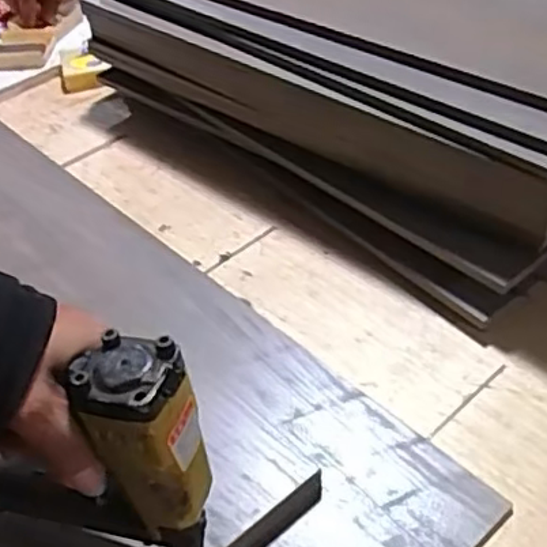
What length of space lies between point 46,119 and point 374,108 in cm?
40.9

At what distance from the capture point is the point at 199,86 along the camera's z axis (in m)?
0.72

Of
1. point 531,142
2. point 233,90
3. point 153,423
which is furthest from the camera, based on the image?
point 233,90

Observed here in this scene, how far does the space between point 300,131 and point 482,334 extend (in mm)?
229

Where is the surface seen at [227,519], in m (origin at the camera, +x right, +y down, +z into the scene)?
(-0.026, 0.142, 0.445)

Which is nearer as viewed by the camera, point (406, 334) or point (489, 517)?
point (489, 517)

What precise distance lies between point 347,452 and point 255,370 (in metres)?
0.09

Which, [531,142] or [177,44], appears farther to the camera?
[177,44]

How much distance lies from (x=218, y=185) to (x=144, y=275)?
137 mm

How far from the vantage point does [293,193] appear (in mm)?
674

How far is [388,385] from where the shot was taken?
53.8cm

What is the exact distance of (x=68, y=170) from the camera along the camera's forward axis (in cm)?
75.6

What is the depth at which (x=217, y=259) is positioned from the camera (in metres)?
0.65

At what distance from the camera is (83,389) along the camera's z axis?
0.33m

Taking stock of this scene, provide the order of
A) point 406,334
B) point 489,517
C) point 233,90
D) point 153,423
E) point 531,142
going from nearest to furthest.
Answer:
point 153,423 < point 489,517 < point 531,142 < point 406,334 < point 233,90

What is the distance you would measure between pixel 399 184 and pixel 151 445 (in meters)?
0.34

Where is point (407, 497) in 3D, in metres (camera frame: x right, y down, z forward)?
(0.082, 0.137, 0.469)

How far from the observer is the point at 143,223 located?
0.69m

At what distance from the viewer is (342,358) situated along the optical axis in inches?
22.01

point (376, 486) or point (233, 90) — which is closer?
point (376, 486)

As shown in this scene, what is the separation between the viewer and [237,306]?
1.973 feet

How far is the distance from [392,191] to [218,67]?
201 millimetres

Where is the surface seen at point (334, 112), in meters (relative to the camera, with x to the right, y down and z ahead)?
(0.048, -0.128, 0.607)
